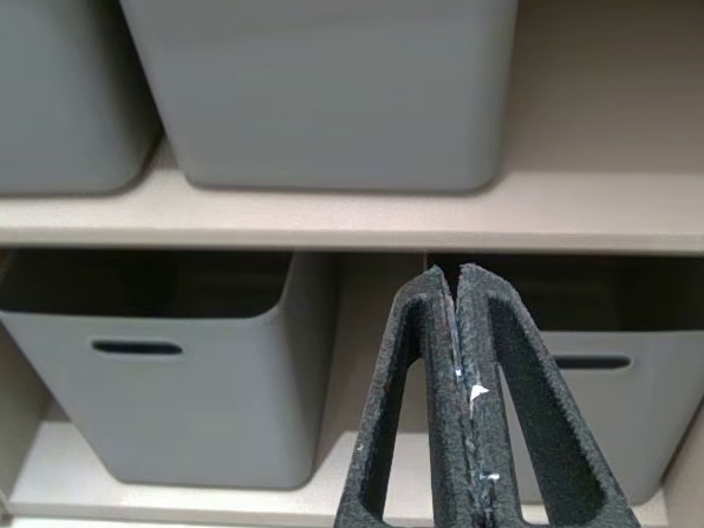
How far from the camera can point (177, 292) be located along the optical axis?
37.05 inches

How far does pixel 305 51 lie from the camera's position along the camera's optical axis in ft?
1.540

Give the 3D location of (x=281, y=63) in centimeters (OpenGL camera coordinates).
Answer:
(-4.3, 12.1, -47.7)

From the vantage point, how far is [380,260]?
108.1cm

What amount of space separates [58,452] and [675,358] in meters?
0.692

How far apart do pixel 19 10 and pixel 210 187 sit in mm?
165

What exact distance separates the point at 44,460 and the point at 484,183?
2.111ft

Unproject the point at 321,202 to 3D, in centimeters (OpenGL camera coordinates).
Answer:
(-2.1, 4.3, -55.1)

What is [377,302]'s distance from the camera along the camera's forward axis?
1.021 m

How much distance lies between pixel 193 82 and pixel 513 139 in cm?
24.4

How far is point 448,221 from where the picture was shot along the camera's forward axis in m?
0.533

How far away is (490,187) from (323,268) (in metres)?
0.327

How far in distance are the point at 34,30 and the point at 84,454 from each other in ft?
1.896

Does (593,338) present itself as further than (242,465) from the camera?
No

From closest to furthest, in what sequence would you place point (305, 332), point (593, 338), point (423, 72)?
point (423, 72) → point (593, 338) → point (305, 332)

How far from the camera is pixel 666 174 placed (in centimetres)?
55.3

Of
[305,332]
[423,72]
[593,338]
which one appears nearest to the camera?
[423,72]

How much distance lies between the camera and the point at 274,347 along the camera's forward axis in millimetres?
658

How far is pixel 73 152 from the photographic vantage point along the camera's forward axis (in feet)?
1.758

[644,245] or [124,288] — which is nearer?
[644,245]

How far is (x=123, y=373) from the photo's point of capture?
0.695 m

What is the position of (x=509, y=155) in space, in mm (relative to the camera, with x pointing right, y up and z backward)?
(119, 81, -579)

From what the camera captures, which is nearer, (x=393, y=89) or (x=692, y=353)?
(x=393, y=89)
